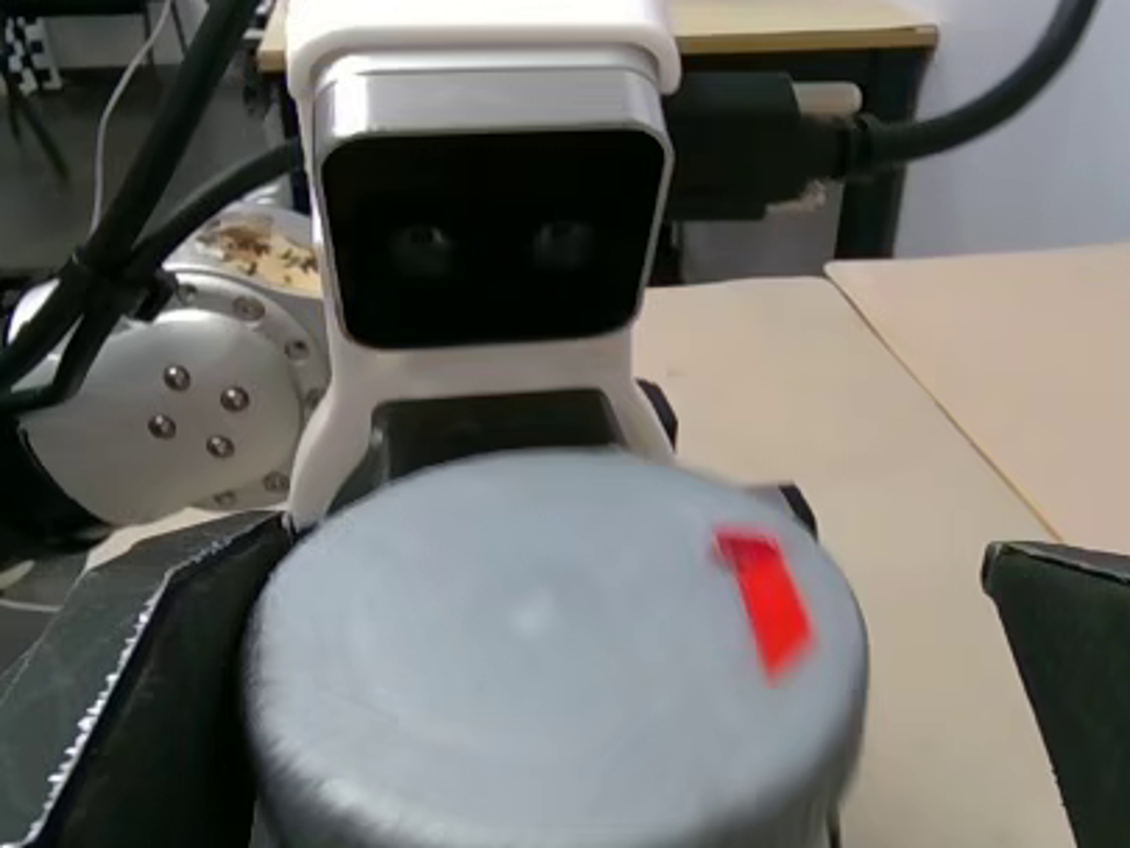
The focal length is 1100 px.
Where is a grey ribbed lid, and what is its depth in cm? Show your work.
Position in the image: (525, 732)
Endpoints: (246, 695), (863, 695)
Size in the image = 863 - 246 = 617 px
Real size ≈ 4.5 cm
Depth = focal length × real size / size in the image = 1100 × 4.5 / 617 = 8.0 cm
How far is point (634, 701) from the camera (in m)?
0.077
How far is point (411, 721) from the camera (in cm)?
7.7
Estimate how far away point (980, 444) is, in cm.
51.1
